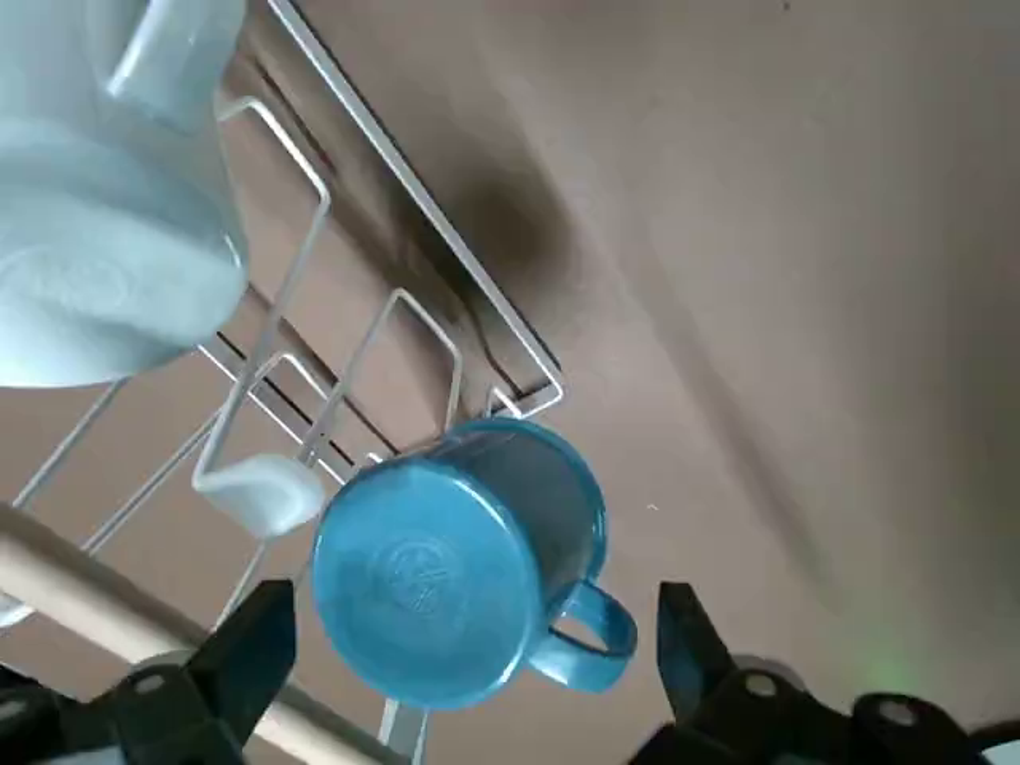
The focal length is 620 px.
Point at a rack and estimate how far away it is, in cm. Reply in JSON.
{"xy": [51, 577], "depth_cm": 12.3}
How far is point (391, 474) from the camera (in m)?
0.152
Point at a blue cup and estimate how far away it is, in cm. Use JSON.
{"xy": [458, 545], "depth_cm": 14.8}
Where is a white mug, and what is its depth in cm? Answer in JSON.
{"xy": [125, 258], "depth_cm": 10.2}
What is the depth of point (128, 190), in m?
0.094
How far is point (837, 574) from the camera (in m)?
0.384
